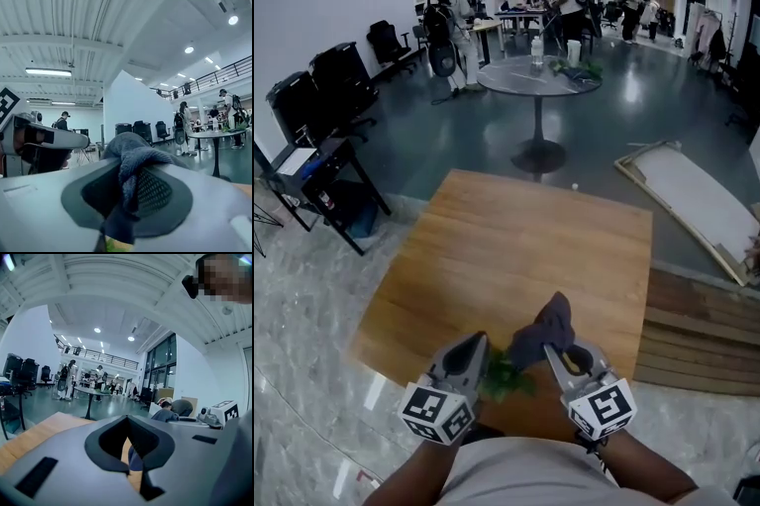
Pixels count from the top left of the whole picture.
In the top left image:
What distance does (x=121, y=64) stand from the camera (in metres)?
2.166

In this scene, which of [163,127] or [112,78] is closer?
[112,78]

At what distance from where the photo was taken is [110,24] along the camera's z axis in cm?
126.9

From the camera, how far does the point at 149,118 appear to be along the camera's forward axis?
15.476ft

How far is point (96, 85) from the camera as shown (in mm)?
3604

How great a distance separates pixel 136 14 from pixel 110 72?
1.689 metres

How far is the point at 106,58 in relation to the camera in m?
2.256

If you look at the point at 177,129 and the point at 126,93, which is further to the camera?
the point at 126,93

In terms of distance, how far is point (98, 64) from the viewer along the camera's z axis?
8.133 ft

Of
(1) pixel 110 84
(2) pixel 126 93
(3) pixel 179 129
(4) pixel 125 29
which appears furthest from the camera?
(2) pixel 126 93

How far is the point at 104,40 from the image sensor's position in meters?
1.624

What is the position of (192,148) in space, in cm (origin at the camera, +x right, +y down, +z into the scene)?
(186.0, 68.7, 262.7)

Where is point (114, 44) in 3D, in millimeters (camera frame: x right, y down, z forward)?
(-264, -1716, 1770)

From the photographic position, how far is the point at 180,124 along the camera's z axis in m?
2.641

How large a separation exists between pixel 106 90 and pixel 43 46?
7.577 ft

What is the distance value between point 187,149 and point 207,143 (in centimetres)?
147.4

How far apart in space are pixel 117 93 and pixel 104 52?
1883 mm

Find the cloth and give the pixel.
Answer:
(136, 161)
